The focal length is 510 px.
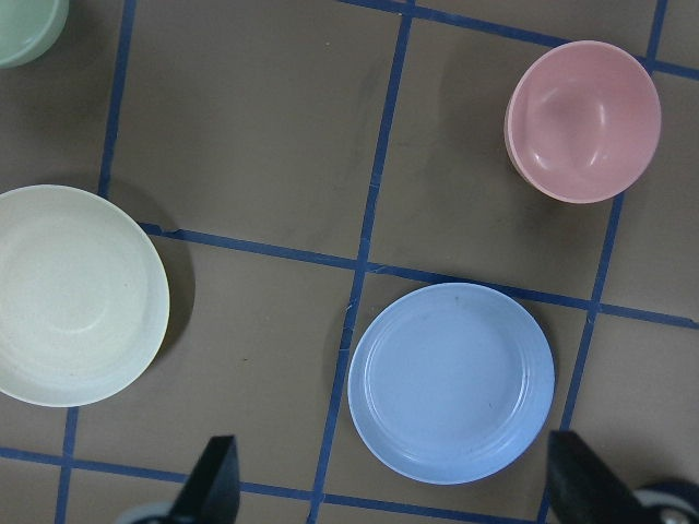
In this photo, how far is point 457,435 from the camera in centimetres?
51.7

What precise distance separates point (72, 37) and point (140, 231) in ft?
0.609

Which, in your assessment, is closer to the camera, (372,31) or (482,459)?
(372,31)

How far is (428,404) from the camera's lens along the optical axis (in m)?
0.511

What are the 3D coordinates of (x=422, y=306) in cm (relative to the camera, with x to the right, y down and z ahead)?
(6.8, 4.3, 49.3)

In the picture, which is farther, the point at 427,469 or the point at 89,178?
the point at 427,469

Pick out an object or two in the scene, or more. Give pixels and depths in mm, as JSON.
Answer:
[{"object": "blue plate", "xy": [450, 382], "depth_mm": 510}]

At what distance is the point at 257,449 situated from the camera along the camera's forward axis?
0.508m

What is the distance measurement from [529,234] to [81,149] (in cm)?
43.0

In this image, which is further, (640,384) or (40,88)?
(640,384)

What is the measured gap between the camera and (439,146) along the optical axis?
1.587ft

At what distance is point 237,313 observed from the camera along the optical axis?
490 mm

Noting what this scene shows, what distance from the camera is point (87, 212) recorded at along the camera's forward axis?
45.1cm

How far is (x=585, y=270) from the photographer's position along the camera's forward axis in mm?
508

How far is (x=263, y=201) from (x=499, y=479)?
375 mm

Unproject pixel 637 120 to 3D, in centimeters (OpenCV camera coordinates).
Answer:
(25.4, -12.6, 45.0)

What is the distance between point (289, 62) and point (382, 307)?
9.69 inches

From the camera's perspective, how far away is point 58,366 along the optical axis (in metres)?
0.476
